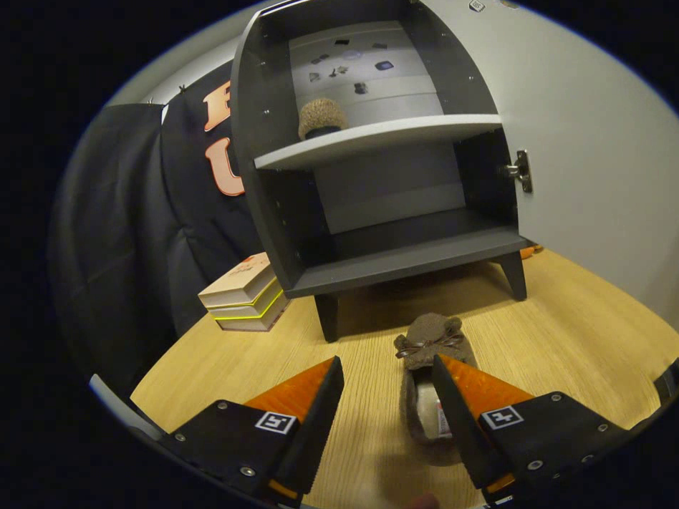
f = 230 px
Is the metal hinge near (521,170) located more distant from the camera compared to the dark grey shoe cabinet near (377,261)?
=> No.
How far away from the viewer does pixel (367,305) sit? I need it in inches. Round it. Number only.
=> 17
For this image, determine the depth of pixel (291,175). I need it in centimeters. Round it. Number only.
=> 38
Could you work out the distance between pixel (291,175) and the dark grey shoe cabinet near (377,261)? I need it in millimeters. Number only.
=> 227
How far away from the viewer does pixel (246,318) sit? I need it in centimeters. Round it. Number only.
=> 44
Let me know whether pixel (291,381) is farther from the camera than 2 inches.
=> Yes.
